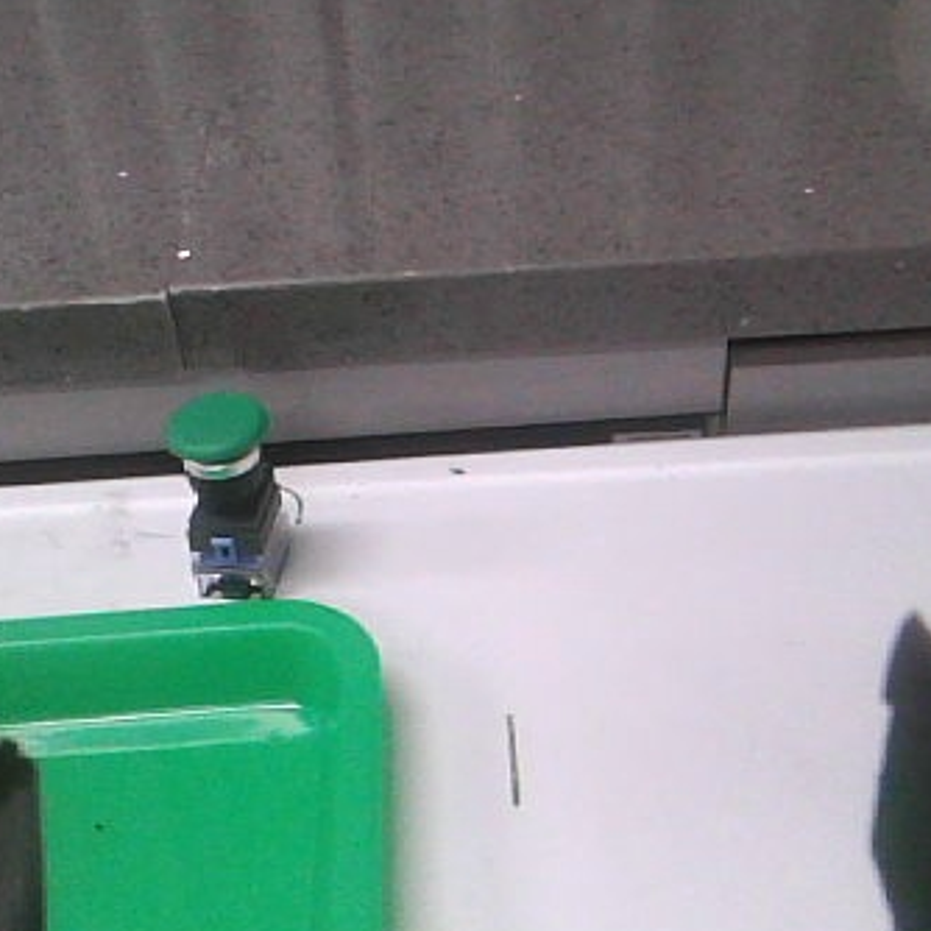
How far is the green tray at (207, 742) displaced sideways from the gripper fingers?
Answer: My estimate is 7.7 cm to the left.
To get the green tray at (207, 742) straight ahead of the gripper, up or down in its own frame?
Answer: Move the gripper down.
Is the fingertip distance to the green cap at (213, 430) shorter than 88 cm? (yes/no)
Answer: yes
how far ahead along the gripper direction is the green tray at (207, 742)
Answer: Close to 29.8 cm.
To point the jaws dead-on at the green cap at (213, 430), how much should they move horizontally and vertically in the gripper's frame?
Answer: Move the gripper 8.0 cm to the left and 11.2 cm down.
